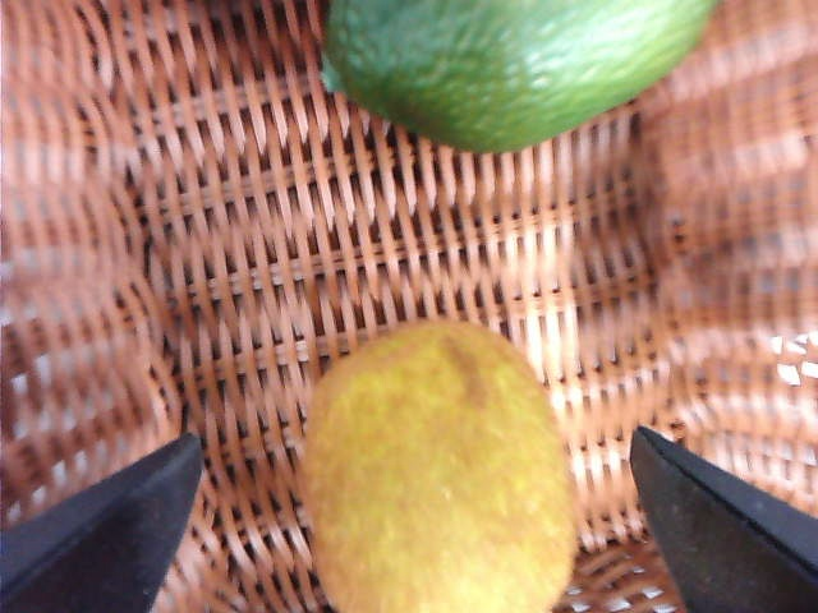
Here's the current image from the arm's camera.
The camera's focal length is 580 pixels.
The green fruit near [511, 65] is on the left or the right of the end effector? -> right
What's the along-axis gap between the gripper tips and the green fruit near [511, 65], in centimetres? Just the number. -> 0.7
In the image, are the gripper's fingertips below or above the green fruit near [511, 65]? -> below
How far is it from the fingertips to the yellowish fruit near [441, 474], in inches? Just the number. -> 0.7
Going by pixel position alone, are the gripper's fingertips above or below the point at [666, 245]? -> below
